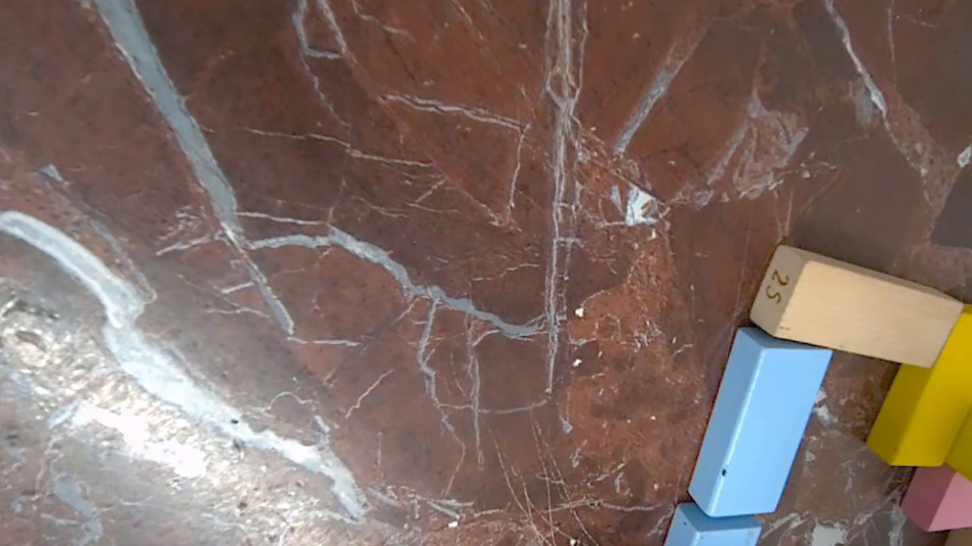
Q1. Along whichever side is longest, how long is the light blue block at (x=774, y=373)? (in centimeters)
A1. roughly 6.1 centimeters

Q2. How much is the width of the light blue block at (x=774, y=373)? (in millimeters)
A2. roughly 32 millimeters

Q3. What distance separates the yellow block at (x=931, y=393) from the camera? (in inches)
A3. roughly 9.9 inches

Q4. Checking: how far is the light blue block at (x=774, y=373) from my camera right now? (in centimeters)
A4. roughly 21.9 centimeters

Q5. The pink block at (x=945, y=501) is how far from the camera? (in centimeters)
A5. roughly 28.0 centimeters

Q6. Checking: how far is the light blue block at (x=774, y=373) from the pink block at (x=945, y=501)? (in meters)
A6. roughly 0.121 meters

